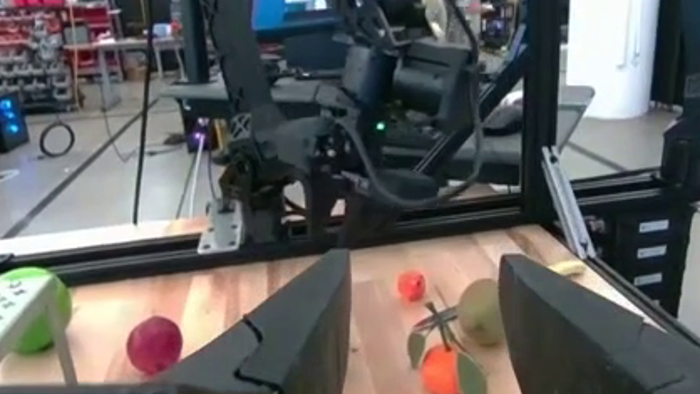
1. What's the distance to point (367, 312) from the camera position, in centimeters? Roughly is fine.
56 cm
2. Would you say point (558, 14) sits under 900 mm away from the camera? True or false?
true
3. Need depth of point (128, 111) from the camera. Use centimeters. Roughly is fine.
531 cm
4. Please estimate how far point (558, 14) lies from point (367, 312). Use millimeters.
419 mm
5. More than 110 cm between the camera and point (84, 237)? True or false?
false
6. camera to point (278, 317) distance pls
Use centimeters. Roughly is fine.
8 cm
